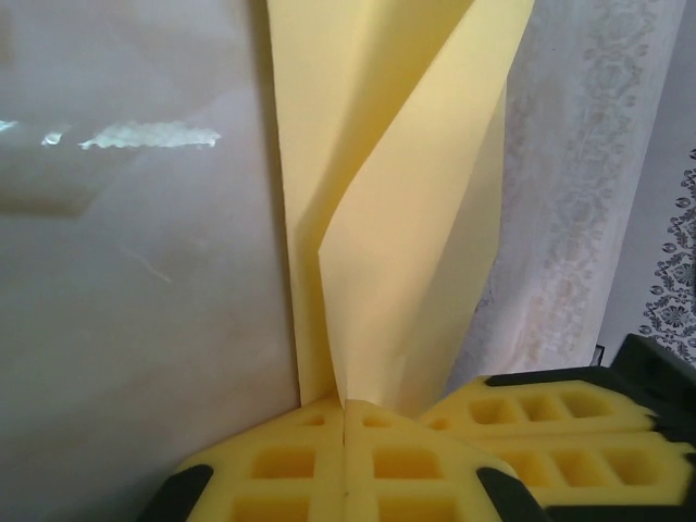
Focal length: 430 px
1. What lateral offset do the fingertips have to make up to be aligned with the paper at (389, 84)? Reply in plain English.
For the fingers to line up with the paper, the hand should shift 0.3 inches to the right.
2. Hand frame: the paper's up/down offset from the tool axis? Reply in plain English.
In the gripper frame, the paper's up/down displacement from the approach line is 2.6 inches up.
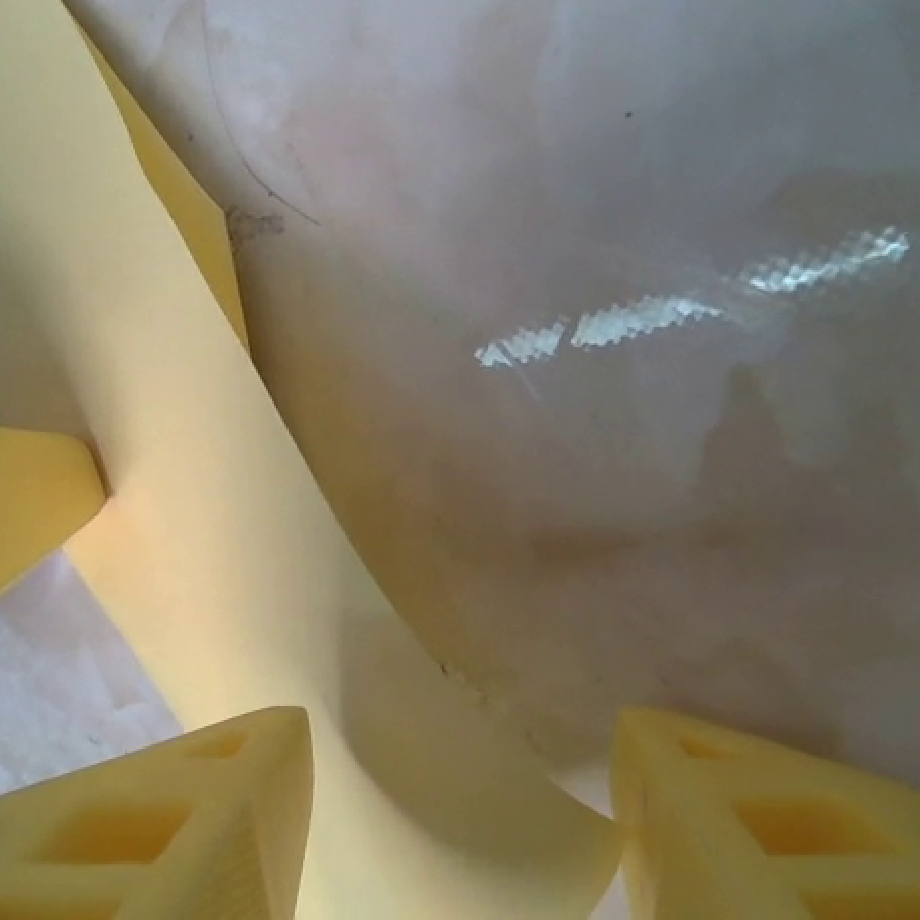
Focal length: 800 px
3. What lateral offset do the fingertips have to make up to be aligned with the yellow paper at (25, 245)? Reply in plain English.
For the fingers to line up with the yellow paper at (25, 245), the hand should shift 3.1 inches to the left.
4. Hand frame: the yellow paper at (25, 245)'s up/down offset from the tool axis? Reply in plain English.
In the gripper frame, the yellow paper at (25, 245)'s up/down displacement from the approach line is 1.7 inches up.
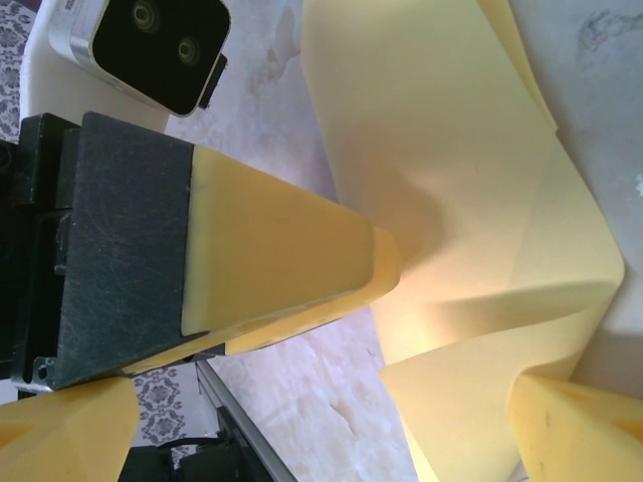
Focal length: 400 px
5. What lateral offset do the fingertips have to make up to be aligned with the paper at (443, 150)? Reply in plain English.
For the fingers to line up with the paper at (443, 150), the hand should shift 1.4 inches to the right.
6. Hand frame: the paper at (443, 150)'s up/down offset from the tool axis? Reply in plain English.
In the gripper frame, the paper at (443, 150)'s up/down displacement from the approach line is 1.8 inches up.
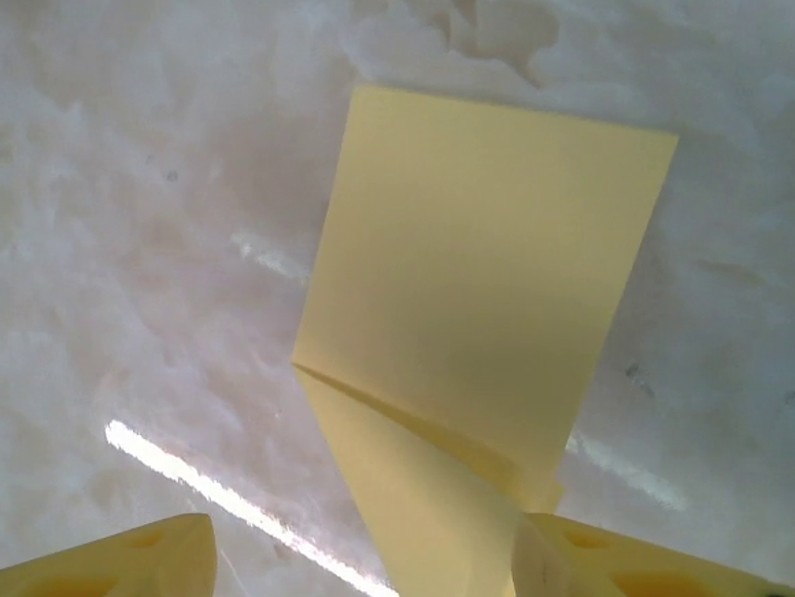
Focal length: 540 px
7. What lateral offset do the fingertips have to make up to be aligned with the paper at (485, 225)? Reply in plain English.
For the fingers to line up with the paper at (485, 225), the hand should shift 1.7 inches to the right.
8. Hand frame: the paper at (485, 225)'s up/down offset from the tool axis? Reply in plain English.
In the gripper frame, the paper at (485, 225)'s up/down displacement from the approach line is 1.0 inches up.
